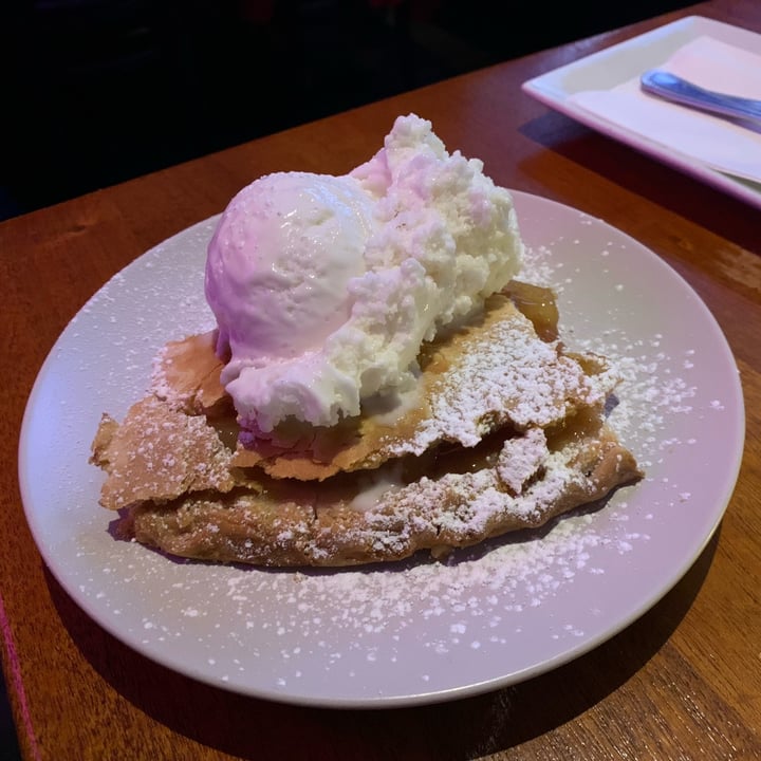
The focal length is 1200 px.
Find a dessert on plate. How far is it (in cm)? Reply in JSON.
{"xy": [366, 376], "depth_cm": 36.4}
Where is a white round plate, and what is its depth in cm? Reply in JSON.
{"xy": [421, 594], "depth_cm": 34.3}
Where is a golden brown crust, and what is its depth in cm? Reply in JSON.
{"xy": [374, 462], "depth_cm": 35.8}
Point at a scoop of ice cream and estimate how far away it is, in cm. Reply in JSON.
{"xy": [352, 276], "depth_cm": 37.8}
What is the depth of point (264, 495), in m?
0.368
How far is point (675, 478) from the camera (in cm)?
35.9
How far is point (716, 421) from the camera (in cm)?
37.0
